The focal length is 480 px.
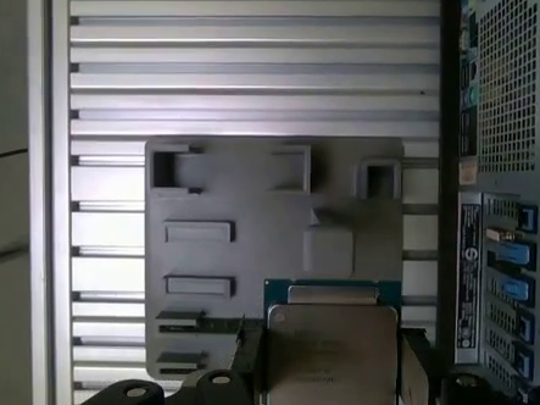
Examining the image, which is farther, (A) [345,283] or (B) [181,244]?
(B) [181,244]

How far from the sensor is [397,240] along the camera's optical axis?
0.403 m

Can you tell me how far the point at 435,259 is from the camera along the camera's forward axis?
1.331 ft

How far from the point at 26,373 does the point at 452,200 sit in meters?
1.297

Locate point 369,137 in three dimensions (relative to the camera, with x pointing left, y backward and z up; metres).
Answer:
(-0.084, -0.402, 0.055)

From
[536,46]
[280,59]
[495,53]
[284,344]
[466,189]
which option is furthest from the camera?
[280,59]

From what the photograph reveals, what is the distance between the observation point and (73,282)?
0.430 m

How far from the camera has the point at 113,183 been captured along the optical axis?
42.2cm

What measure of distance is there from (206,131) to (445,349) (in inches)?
10.72

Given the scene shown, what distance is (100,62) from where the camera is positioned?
0.418 meters

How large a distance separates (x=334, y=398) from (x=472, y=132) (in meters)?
0.261

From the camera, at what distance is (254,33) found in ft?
1.336

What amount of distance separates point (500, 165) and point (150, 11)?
30.6 cm

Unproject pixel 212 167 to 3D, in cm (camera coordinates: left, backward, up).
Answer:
(4.8, -41.0, 2.9)

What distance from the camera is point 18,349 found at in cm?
130.4

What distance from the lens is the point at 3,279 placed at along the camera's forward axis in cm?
129.4

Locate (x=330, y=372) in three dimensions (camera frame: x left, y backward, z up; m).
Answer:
(-0.020, -0.158, -0.056)

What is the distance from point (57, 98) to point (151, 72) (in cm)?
8.4

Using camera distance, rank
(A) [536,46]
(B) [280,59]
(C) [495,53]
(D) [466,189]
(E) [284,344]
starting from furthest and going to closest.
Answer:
1. (B) [280,59]
2. (D) [466,189]
3. (C) [495,53]
4. (A) [536,46]
5. (E) [284,344]

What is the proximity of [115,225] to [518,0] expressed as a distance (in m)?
0.347

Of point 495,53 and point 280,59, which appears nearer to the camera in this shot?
point 495,53

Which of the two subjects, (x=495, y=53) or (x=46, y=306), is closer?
(x=495, y=53)

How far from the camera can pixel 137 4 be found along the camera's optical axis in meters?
0.413
